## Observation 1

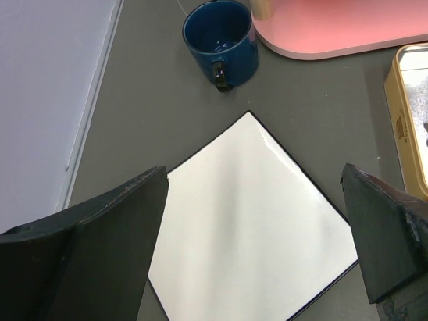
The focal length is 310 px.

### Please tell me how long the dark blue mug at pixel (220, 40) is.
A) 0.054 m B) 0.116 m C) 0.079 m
B

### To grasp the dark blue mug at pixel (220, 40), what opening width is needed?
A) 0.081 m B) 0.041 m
A

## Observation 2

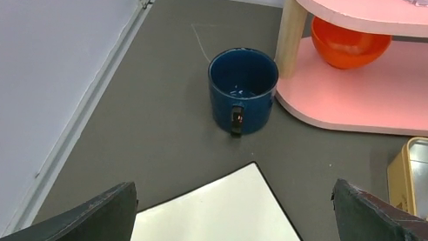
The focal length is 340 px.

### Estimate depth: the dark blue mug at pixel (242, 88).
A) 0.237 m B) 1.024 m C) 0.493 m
C

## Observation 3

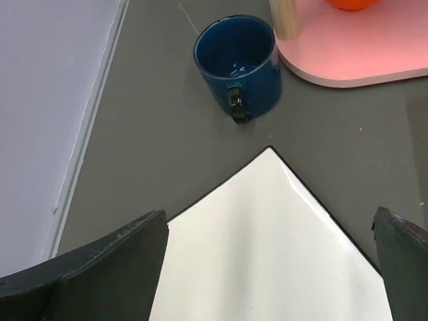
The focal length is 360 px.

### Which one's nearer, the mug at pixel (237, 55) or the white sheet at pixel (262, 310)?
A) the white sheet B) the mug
A

